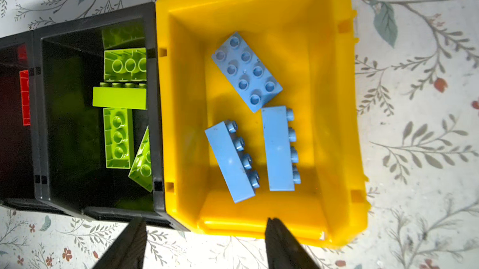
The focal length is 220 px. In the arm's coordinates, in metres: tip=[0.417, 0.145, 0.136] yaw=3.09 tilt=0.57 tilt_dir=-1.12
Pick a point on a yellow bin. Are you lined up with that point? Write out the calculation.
Yellow bin: at (332, 80)
Going straight down, the gripper lands at: (240, 177)
Offset right in the image ≈ 0.061 m
Offset up in the image ≈ 0.068 m
Image right, in the arm's axes = (cos(yaw), sin(yaw)) = (cos(3.09), sin(3.09)) = (-0.999, 0.052)
Image up, in the arm's axes = (-sin(yaw), cos(yaw)) = (-0.052, -0.999)
Move = offset right · image right + offset up · image up = 0.061 · (-0.999, 0.052) + 0.068 · (-0.052, -0.999) = (-0.064, -0.065) m
New position = tip + move = (0.417, 0.145) + (-0.064, -0.065) = (0.353, 0.080) m
Length of the move = √((-0.064)² + (-0.065)²) = 0.091 m
Lined up (within 0.02 m)? 0.091 ≥ 0.02, so no
